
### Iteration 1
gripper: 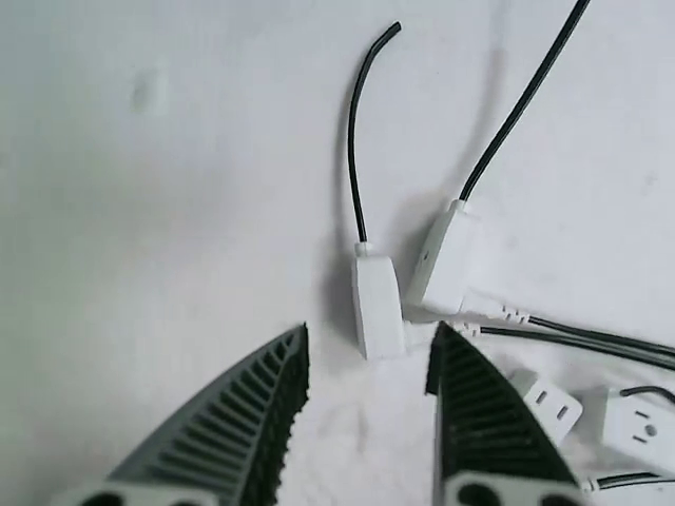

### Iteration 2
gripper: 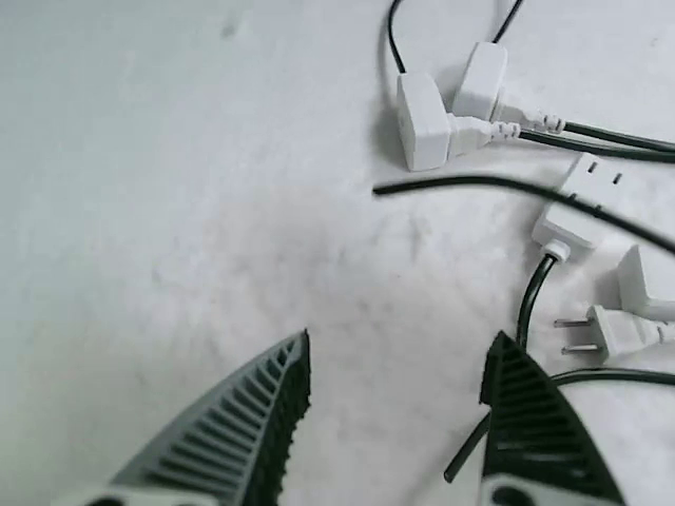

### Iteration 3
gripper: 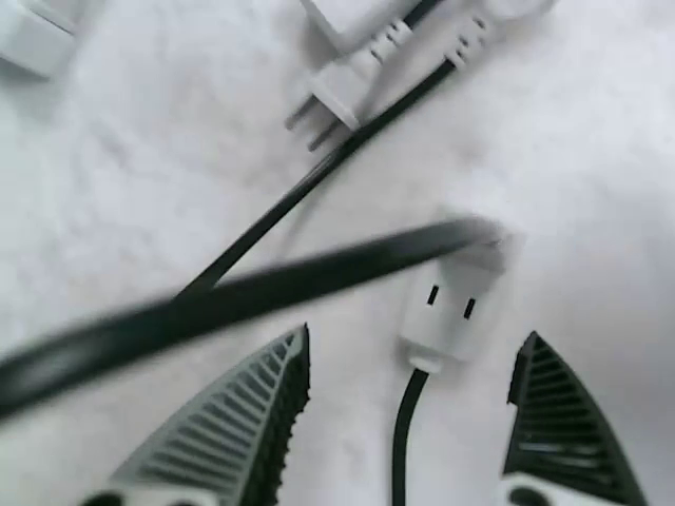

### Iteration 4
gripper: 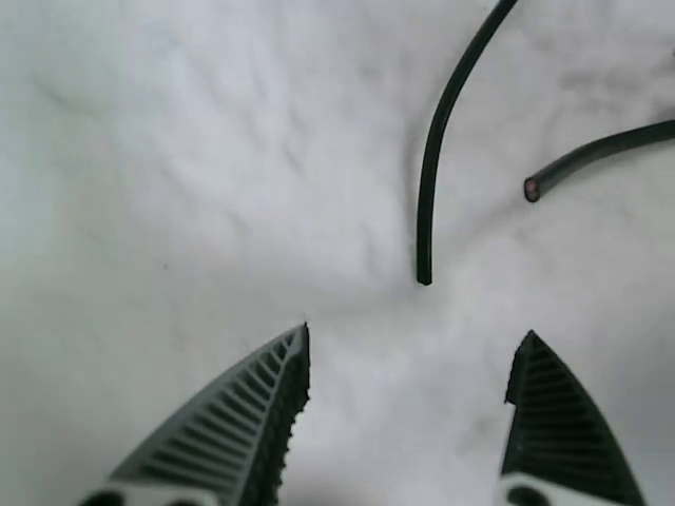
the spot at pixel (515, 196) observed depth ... 0.14 m
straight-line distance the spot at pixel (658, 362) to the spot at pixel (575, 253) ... 0.04 m
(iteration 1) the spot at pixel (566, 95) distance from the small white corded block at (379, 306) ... 0.16 m
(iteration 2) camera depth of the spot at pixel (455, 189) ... 0.25 m
